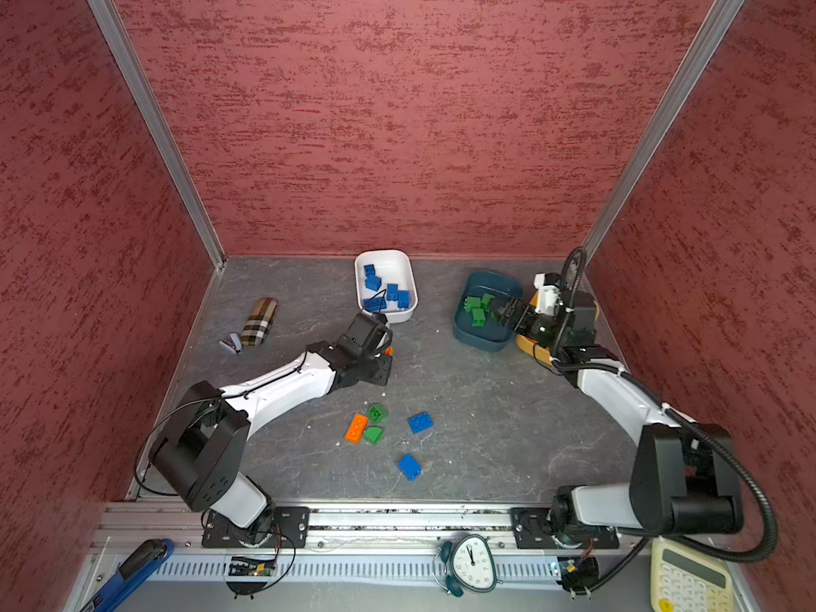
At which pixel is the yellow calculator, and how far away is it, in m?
(683, 579), 0.688 m
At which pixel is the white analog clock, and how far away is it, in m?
(466, 562), 0.691 m
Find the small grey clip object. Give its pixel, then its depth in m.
(232, 345), 1.009 m
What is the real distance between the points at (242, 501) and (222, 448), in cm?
21.8
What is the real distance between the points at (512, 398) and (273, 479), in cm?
58.7
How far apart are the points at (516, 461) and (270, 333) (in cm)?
69.8
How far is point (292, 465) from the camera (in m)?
0.840
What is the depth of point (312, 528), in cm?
77.4
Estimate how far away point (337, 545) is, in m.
0.744
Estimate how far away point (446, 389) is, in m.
0.956
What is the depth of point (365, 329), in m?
0.688
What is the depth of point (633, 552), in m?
0.708
